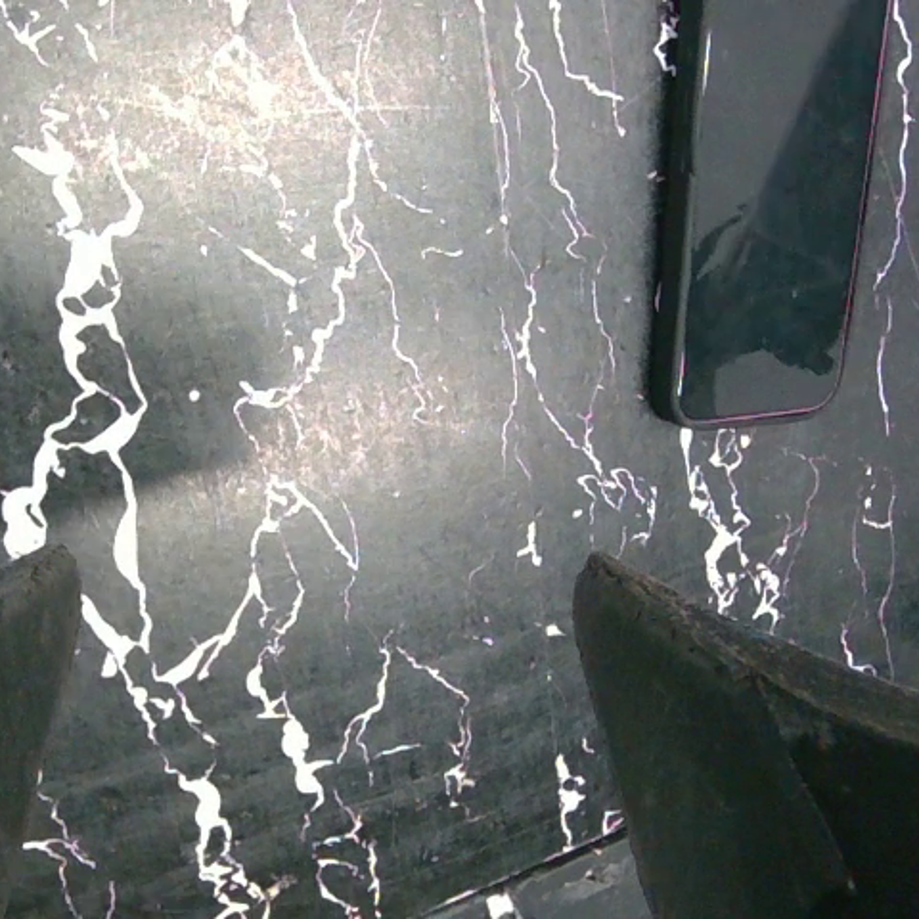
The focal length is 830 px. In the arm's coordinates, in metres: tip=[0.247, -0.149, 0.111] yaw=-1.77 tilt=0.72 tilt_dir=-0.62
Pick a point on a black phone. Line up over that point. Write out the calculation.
Black phone: at (778, 58)
Where the gripper would land: (217, 457)
Error right in the image ≈ 0.172 m
Error up in the image ≈ 0.116 m
Image right, in the arm's axes = (cos(yaw), sin(yaw)) = (cos(-1.77), sin(-1.77)) = (-0.198, -0.980)
Image up, in the arm's axes = (-sin(yaw), cos(yaw)) = (0.980, -0.198)
Move = error right × image right + error up × image up = 0.172 × (-0.198, -0.980) + 0.116 × (0.980, -0.198) = (0.080, -0.192) m
Goal = tip + move = (0.247, -0.149) + (0.080, -0.192) = (0.327, -0.341) m
Length of the move = √(0.080² + (-0.192)²) = 0.208 m
Lined up before the move (within 0.02 m)? 0.208 ≥ 0.02, so no
